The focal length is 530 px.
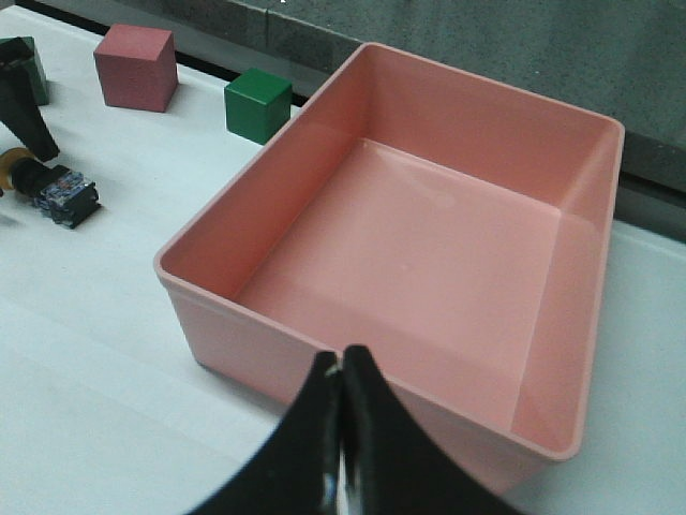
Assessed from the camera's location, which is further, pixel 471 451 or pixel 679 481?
pixel 679 481

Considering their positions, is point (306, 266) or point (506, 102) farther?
point (506, 102)

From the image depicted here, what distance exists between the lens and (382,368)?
0.375 m

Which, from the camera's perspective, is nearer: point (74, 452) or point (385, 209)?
point (74, 452)

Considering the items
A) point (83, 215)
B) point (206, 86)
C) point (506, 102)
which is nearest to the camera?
point (83, 215)

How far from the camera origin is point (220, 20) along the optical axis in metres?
0.548

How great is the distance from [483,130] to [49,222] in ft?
1.270

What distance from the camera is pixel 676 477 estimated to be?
1.151 feet

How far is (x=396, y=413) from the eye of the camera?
85mm

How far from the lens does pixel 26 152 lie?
441mm

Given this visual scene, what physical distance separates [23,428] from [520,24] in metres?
0.582

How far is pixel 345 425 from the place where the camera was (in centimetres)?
9.2

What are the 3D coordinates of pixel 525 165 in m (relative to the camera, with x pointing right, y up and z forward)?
(0.176, 0.075, 0.501)

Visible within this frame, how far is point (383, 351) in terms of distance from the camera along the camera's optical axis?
0.384m

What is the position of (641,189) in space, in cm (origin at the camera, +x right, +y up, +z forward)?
(28.0, 5.2, 49.4)

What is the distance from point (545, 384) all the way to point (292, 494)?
0.303 m

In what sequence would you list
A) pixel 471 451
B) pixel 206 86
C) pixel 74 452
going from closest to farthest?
pixel 471 451 < pixel 74 452 < pixel 206 86

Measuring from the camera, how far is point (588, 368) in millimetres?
281

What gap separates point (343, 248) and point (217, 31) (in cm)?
28.7

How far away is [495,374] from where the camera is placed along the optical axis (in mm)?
382

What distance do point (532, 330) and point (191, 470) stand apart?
265mm

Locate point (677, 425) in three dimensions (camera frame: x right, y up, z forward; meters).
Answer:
(0.240, -0.128, 0.378)

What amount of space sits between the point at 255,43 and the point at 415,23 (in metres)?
0.166
